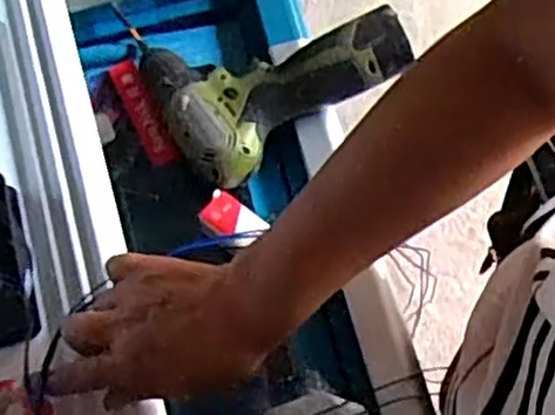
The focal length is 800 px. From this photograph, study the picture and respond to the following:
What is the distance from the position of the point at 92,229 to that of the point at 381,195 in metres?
0.26

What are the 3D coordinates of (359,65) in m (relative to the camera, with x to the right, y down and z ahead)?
(0.062, -0.107, 0.597)

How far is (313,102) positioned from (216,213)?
0.12 meters

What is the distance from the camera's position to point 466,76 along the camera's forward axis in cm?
38.5

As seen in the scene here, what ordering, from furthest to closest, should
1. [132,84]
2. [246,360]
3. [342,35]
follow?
[132,84] → [342,35] → [246,360]

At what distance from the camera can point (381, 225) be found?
16.76 inches

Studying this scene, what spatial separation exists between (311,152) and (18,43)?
0.820 feet

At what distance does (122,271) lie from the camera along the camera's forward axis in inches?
20.23

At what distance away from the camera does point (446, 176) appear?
1.338 ft

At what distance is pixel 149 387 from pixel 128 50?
0.31 m

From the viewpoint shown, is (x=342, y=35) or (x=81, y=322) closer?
(x=81, y=322)

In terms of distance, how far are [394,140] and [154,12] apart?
1.216 ft

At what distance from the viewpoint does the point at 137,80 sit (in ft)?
2.21

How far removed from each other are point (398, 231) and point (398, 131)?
0.06 m

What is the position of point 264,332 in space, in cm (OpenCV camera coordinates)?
(-0.7, 7.1, 45.6)

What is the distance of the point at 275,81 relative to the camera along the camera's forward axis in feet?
2.02

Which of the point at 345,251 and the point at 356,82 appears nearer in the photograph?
the point at 345,251

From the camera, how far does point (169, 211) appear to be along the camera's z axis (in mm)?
644

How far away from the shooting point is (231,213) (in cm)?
60.0

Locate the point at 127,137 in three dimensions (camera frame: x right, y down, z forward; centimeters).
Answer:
(-12.0, -5.6, 65.6)

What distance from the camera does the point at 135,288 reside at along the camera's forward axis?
48.8 cm

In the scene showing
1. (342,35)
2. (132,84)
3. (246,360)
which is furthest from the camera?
(132,84)

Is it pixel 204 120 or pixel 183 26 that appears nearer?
pixel 204 120
